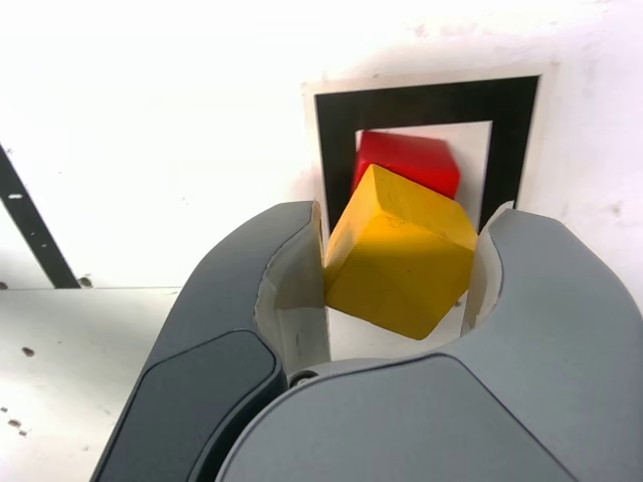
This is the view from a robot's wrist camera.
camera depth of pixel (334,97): 0.179 m
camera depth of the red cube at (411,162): 0.157 m
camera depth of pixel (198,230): 0.225 m
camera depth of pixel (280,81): 0.177 m
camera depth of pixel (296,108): 0.183 m
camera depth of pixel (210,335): 0.075 m
